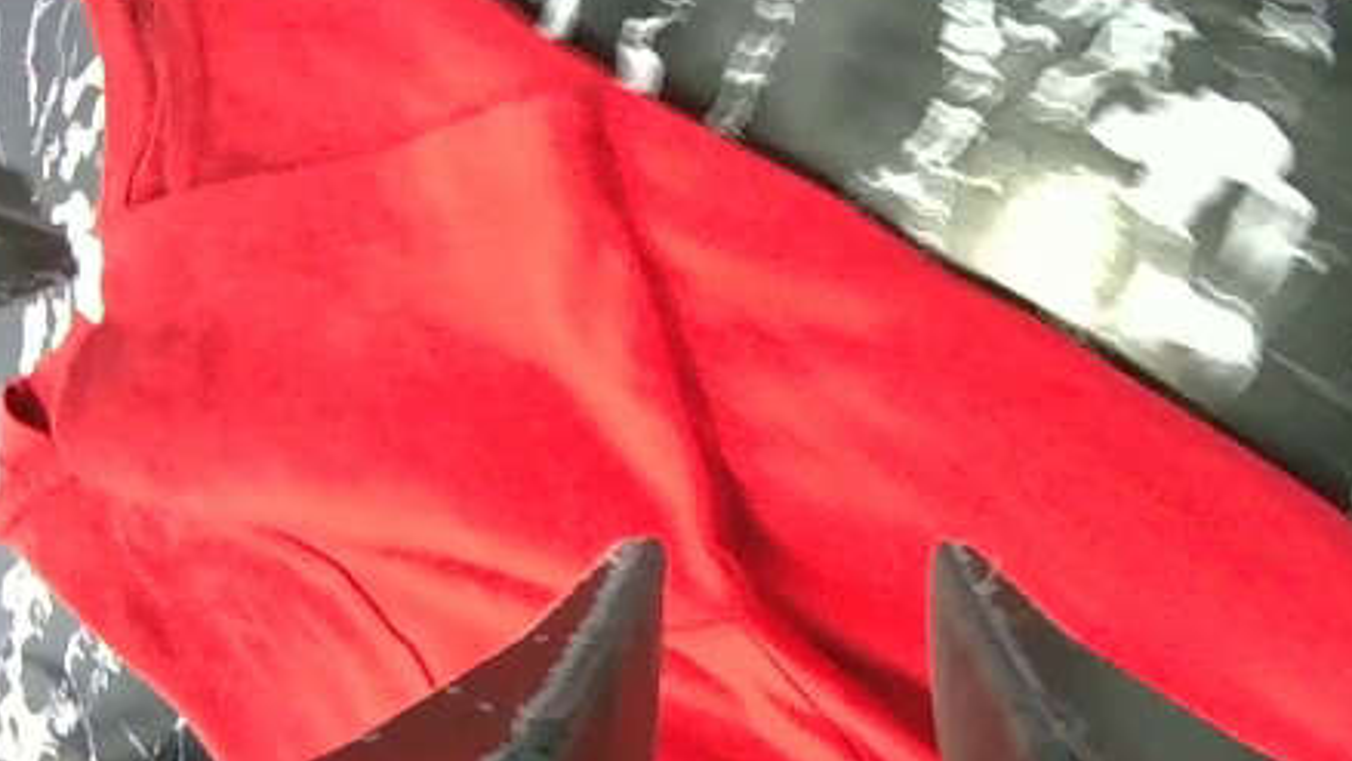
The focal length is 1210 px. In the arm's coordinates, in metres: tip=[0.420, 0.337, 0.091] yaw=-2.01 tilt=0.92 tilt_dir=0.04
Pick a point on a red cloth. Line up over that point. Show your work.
Red cloth: pixel (463, 318)
Where the gripper would land: (1005, 493)
Error right in the picture ≈ -0.123 m
Error up in the picture ≈ 0.031 m
Picture right, in the arm's axes = (cos(yaw), sin(yaw)) = (cos(-2.01), sin(-2.01)) = (-0.425, -0.905)
Picture up, in the arm's axes = (-sin(yaw), cos(yaw)) = (0.905, -0.425)
Move = error right * picture right + error up * picture up = -0.123 * (-0.425, -0.905) + 0.031 * (0.905, -0.425) = (0.080, 0.098) m
New position = tip + move = (0.420, 0.337) + (0.080, 0.098) = (0.500, 0.435) m
Length of the move = sqrt(0.080^2 + 0.098^2) = 0.127 m
Lined up before moving (within 0.02 m)? 0.127 >= 0.02, so no
